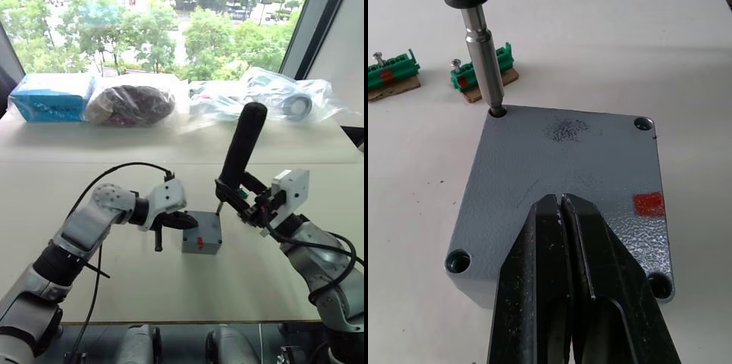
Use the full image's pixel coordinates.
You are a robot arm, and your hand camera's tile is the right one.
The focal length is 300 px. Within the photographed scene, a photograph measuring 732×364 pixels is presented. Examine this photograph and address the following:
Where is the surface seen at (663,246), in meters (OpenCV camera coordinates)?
(0.035, 0.020, 0.094)

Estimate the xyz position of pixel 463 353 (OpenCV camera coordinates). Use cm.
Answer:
(-3.8, 7.5, 12.8)

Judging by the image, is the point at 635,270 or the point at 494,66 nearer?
the point at 635,270

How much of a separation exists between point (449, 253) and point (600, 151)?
6.8 centimetres

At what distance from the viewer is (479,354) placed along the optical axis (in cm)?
12.8

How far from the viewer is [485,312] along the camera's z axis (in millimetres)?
137

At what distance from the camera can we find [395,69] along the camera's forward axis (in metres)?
0.204

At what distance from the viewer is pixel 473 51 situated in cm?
10.3

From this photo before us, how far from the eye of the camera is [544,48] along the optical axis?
24.3 centimetres

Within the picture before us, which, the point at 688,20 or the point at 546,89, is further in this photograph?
the point at 688,20

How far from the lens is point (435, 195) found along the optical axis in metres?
0.168

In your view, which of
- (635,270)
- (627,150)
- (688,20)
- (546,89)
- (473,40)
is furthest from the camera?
(688,20)

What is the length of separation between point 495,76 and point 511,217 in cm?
5.5

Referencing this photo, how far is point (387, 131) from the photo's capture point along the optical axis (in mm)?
193

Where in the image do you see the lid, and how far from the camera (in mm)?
(568, 189), 105 mm

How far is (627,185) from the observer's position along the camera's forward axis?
0.111 meters

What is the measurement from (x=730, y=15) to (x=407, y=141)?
30.2 cm
